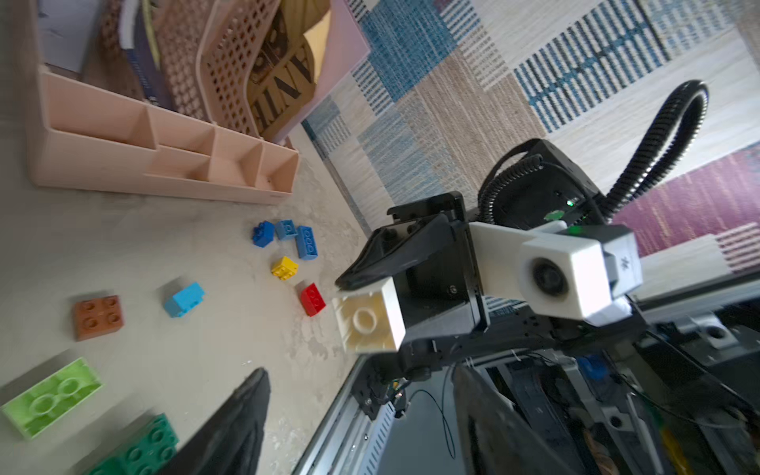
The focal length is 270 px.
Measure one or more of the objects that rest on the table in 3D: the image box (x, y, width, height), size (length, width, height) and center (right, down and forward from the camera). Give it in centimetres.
brown toy brick: [74, 295, 50, 46]; [3.4, 3.0, 2.1]; [-27.5, 7.4, 24.9] cm
blue toy brick: [164, 283, 41, 34]; [3.2, 2.4, 2.9]; [-23.5, 7.3, 31.1] cm
blue toy brick: [252, 220, 23, 28]; [3.1, 2.3, 2.8]; [-20.3, -0.4, 44.6] cm
yellow toy brick: [272, 256, 26, 25]; [3.2, 1.9, 2.9]; [-16.7, 5.2, 45.1] cm
red toy brick: [300, 283, 25, 34]; [4.6, 2.8, 2.1]; [-12.5, 10.7, 47.8] cm

